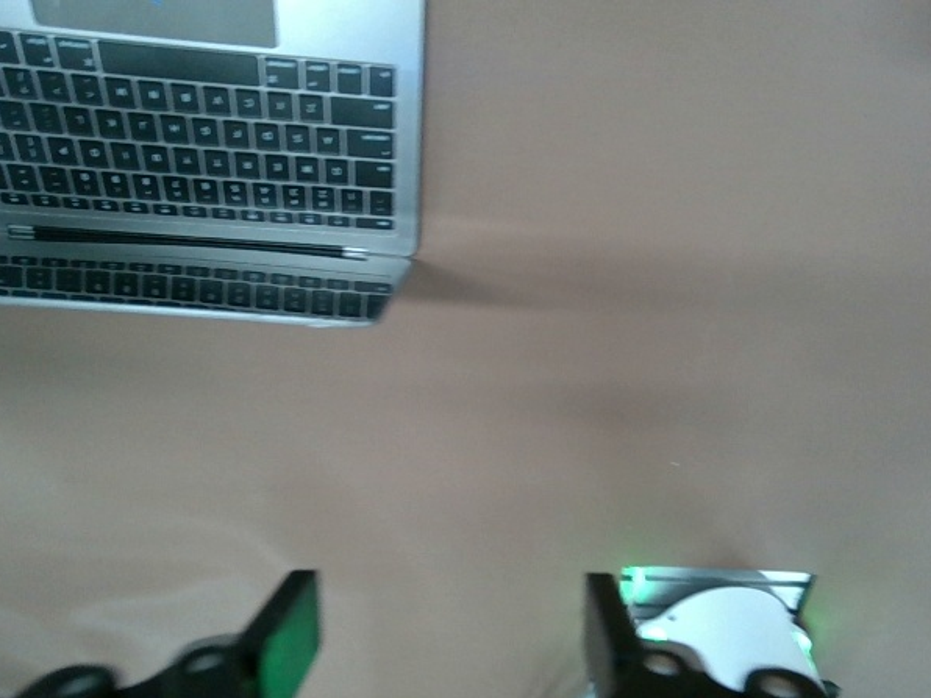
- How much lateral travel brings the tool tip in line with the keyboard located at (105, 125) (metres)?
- left by 0.229 metres
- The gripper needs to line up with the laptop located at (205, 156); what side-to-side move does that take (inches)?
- left by 6.8 inches
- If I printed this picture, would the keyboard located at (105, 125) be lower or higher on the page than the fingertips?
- higher
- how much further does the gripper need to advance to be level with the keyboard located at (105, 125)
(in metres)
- around 0.233 metres
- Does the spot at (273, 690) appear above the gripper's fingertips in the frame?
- no
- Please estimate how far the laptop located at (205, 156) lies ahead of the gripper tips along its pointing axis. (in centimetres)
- around 24.2 centimetres
